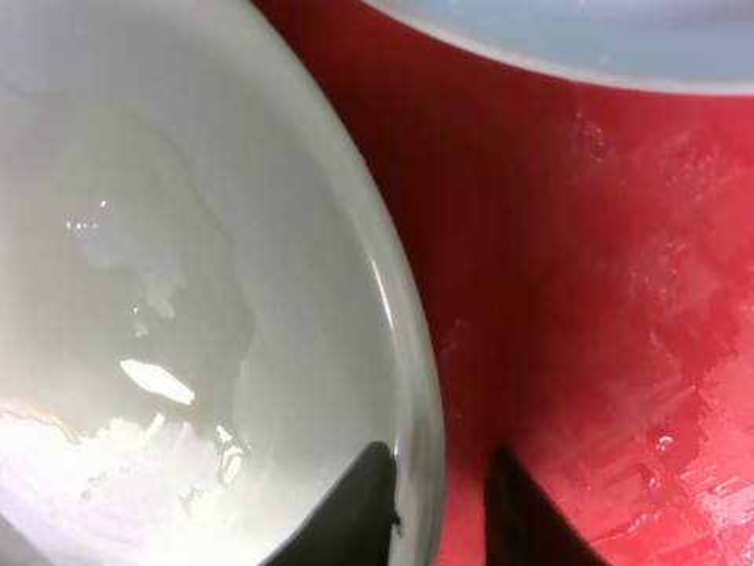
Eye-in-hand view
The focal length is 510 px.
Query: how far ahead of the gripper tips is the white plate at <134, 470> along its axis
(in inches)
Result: 0.8in
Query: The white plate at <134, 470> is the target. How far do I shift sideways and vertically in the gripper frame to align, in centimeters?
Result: left 7.2cm, then down 2.1cm
